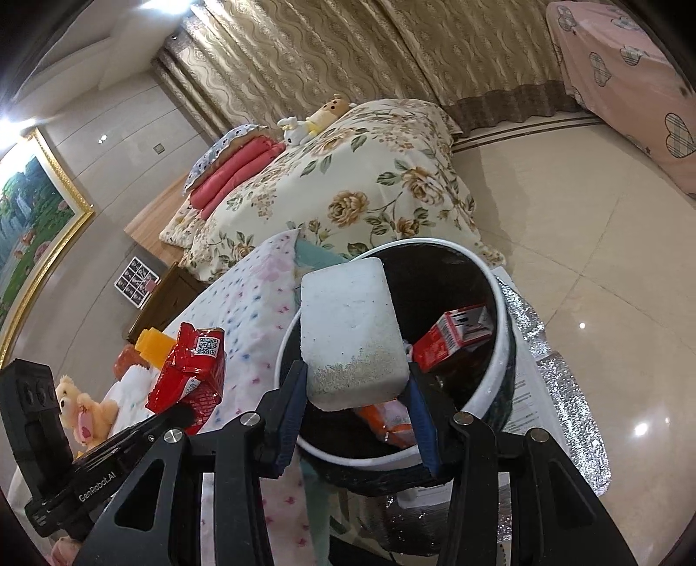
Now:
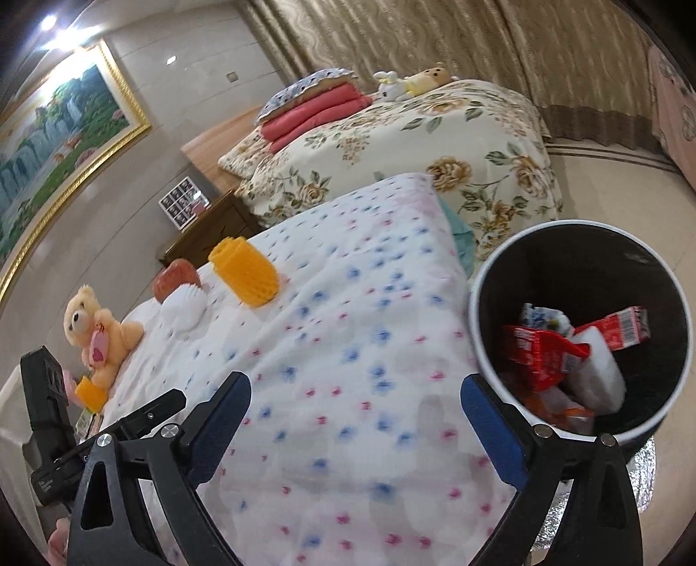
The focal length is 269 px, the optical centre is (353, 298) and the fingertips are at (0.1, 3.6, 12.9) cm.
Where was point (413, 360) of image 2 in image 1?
[229, 403]
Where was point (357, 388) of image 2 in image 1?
[209, 425]
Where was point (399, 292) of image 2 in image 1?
[233, 354]
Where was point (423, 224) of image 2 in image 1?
[259, 291]
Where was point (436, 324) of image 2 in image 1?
[244, 375]
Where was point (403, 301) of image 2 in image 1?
[229, 362]
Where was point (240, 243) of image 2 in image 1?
[150, 333]
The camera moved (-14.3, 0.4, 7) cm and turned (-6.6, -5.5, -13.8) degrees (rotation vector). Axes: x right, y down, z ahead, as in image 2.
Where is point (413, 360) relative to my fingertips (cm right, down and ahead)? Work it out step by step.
Same point in image 1: (229, 403)
Lens distortion: too large to triangulate
Estimated depth ≈ 15.9 cm
Right of the camera ≈ 3.7 cm
Down from the camera ≈ 3.8 cm
From the fingertips = (right, down, depth) − fingertips = (3.7, 3.8, 15.9) − (0.1, 3.6, 12.9) = (3.6, 0.2, 3.0) cm
If I closed now, would that point be between the fingertips? no
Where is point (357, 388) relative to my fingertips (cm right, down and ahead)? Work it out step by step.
Same point in image 1: (209, 425)
Lens distortion: too large to triangulate
Estimated depth ≈ 16.5 cm
Right of the camera ≈ 0.2 cm
Down from the camera ≈ 5.7 cm
From the fingertips = (right, down, depth) − fingertips = (0.2, 5.7, 16.5) − (0.1, 3.6, 12.9) = (0.1, 2.1, 3.6) cm
If I closed now, would that point be between the fingertips? no
